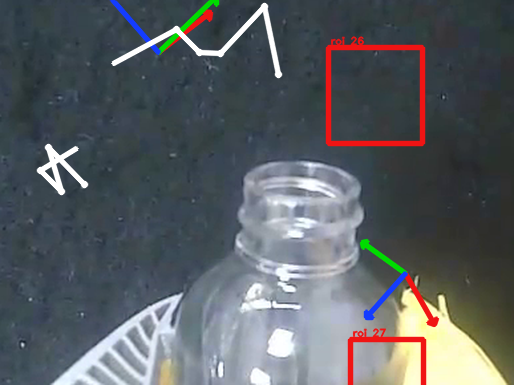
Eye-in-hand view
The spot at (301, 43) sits 17.5 centimetres from the camera.
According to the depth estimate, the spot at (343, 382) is 9.9 centimetres from the camera.
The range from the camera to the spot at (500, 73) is 17.4 centimetres.
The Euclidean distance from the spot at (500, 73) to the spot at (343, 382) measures 11.4 centimetres.
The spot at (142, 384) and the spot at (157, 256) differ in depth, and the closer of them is the spot at (142, 384).
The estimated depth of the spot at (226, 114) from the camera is 17.5 centimetres.
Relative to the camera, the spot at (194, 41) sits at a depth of 17.5 centimetres.
